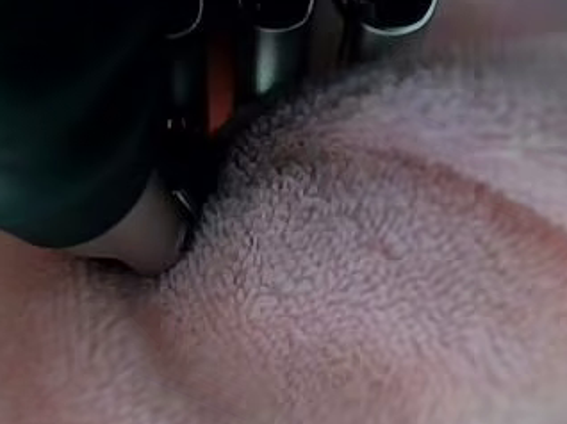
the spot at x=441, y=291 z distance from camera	0.120m
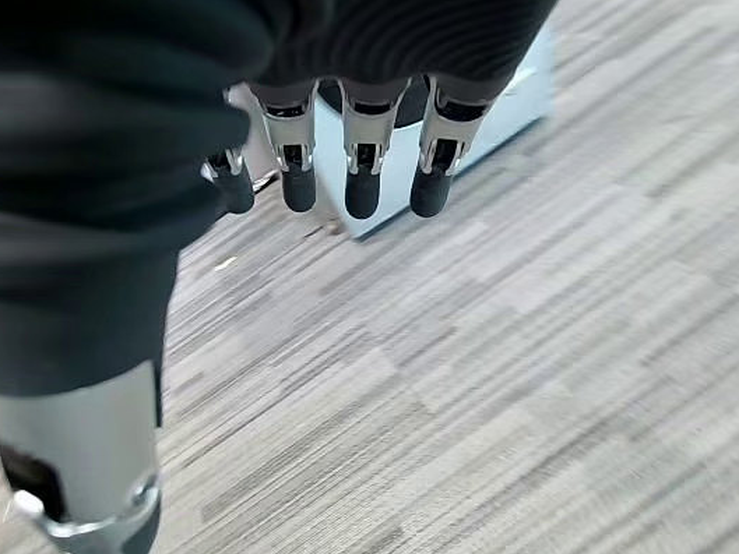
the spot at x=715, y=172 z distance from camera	0.877m
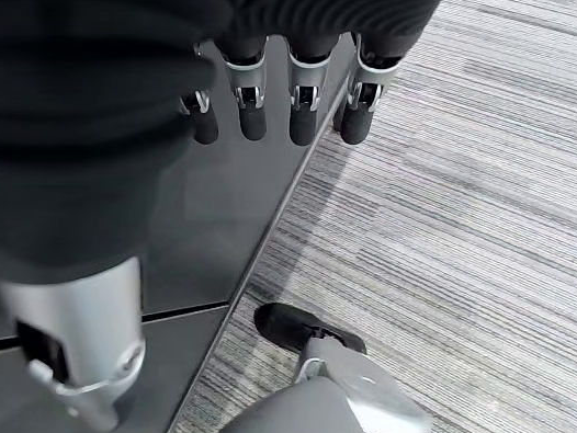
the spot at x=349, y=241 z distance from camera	0.603m
